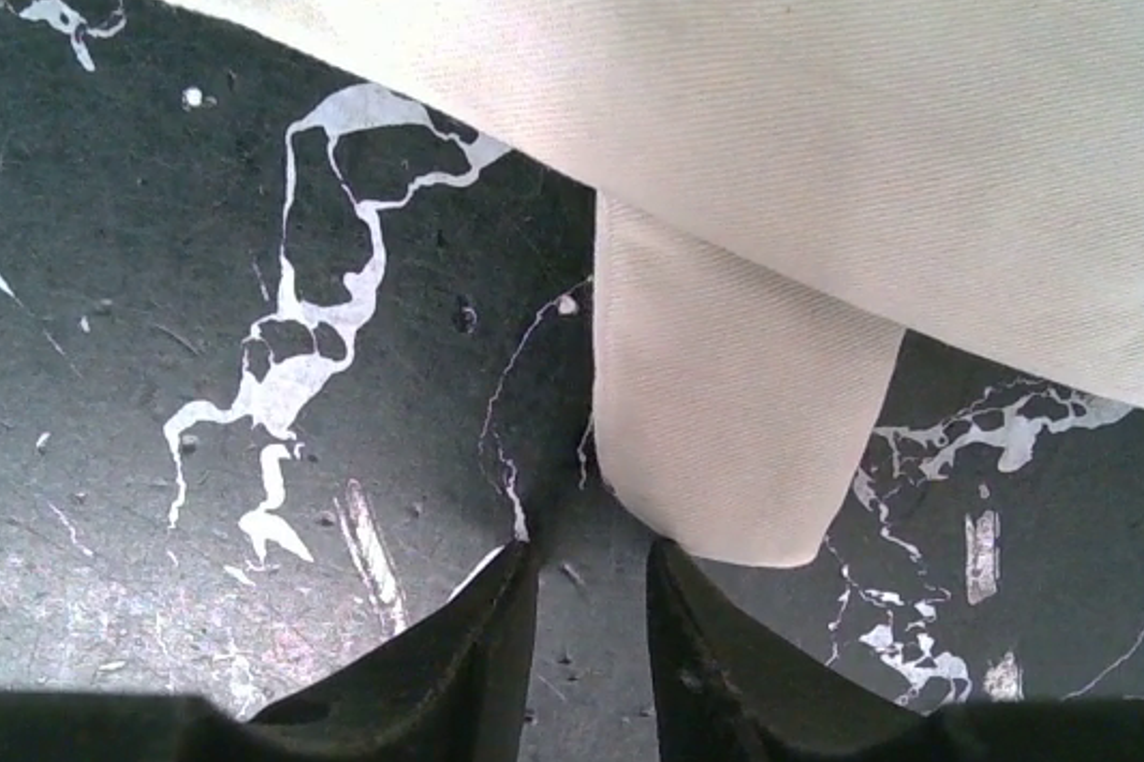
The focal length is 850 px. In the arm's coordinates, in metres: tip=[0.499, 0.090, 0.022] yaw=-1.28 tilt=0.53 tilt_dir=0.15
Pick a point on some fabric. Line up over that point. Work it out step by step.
Fabric: at (975, 134)
Going straight down, the gripper lands at: (591, 547)
Gap right in the picture ≈ 0.058 m
Gap up in the picture ≈ 0.070 m
Picture right, in the arm's axes = (cos(yaw), sin(yaw)) = (cos(-1.28), sin(-1.28)) = (0.287, -0.958)
Picture up, in the arm's axes = (-sin(yaw), cos(yaw)) = (0.958, 0.287)
Move = gap right × picture right + gap up × picture up = 0.058 × (0.287, -0.958) + 0.070 × (0.958, 0.287) = (0.084, -0.035) m
Target = tip + move = (0.499, 0.090) + (0.084, -0.035) = (0.583, 0.055) m
Distance to move = √(0.084² + (-0.035)²) = 0.091 m
Lined up before the move (within 0.02 m)? 0.091 ≥ 0.02, so no
